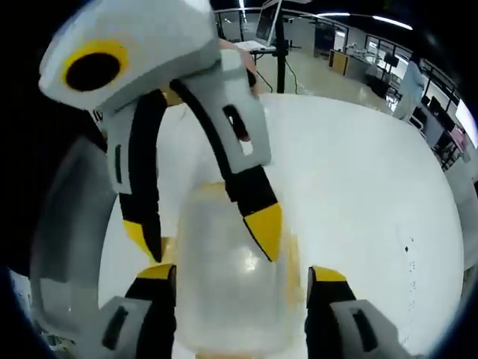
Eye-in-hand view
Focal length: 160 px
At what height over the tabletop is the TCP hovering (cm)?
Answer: approximately 7.4 centimetres
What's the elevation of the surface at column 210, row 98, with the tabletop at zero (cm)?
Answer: approximately 18.2 centimetres
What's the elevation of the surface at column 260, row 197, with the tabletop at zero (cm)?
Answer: approximately 14.0 centimetres
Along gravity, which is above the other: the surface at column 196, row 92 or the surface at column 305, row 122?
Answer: the surface at column 196, row 92
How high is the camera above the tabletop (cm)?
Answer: approximately 21.3 centimetres
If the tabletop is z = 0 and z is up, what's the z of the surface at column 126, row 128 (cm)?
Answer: approximately 17.8 centimetres
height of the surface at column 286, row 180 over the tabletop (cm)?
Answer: approximately 0.0 centimetres
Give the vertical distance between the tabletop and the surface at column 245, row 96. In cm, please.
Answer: approximately 18.1 centimetres
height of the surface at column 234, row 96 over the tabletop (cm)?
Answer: approximately 18.1 centimetres
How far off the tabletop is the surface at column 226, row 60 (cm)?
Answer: approximately 19.8 centimetres
